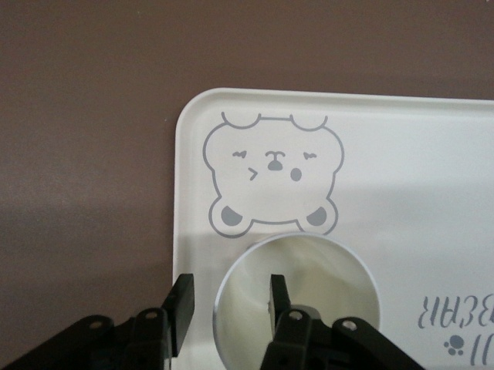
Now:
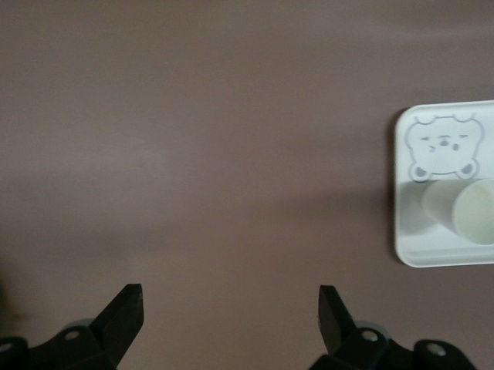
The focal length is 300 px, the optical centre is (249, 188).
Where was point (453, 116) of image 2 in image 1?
[290, 119]
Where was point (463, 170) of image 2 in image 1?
[311, 219]
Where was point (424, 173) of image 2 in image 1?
[239, 219]
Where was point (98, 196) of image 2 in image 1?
out of view
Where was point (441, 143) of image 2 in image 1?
[269, 165]
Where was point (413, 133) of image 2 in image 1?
[217, 143]
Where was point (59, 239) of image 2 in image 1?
out of view
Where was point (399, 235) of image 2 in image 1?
[187, 341]
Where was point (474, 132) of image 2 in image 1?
[327, 150]
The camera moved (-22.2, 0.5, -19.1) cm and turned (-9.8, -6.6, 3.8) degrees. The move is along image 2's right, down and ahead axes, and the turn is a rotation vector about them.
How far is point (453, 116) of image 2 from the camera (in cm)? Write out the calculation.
Same point in image 1: (290, 119)
Lens distortion: small
With the camera's turn undone = (290, 119) rotated by (9.8, 6.6, -3.8) degrees = (323, 56)
Shift in x = 323 - 453 = -130 px
Pixels from centre = 323 - 249 = 74 px
Depth = (focal length * move right - pixels from centre * move ahead) / shift = (300 * (-22.2) - 74 * (-19.1)) / (-130) = (-6660 - (-1413.4)) / (-130) = -5246.6 / (-130) = 40.4 cm
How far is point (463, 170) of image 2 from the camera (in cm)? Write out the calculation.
Same point in image 1: (311, 219)
Lens distortion: small
With the camera's turn undone = (311, 219) rotated by (9.8, 6.6, -3.8) degrees = (348, 162)
Shift in x = 348 - 463 = -115 px
Pixels from centre = 348 - 249 = 99 px
Depth = (focal length * move right - pixels from centre * move ahead) / shift = (300 * (-22.2) - 99 * (-19.1)) / (-115) = (-6660 - (-1890.9)) / (-115) = -4769.1 / (-115) = 41.5 cm
